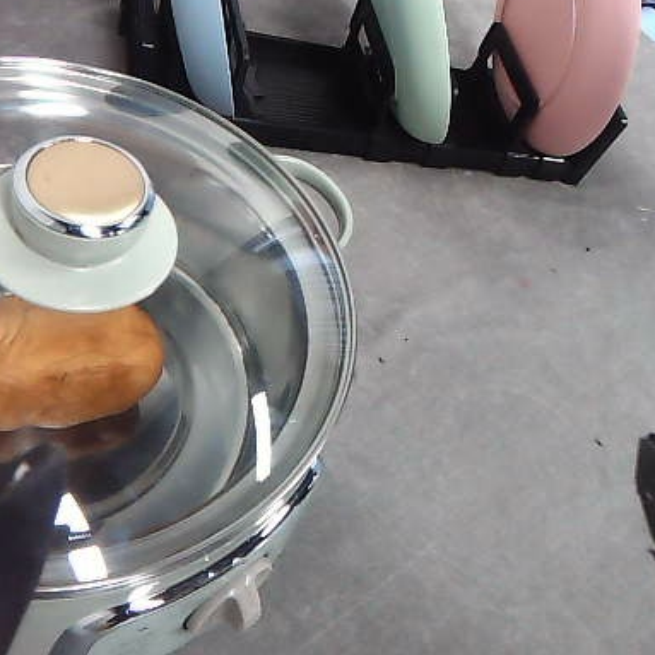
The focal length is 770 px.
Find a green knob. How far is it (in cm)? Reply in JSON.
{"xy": [74, 197], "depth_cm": 26.3}
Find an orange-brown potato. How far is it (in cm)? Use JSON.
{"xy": [45, 366], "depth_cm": 32.8}
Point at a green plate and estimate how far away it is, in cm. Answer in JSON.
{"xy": [407, 11], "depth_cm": 51.0}
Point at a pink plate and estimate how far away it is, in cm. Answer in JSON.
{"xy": [573, 26], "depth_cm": 56.9}
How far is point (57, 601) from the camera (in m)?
0.245
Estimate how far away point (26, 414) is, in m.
0.336
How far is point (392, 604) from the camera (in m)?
0.421
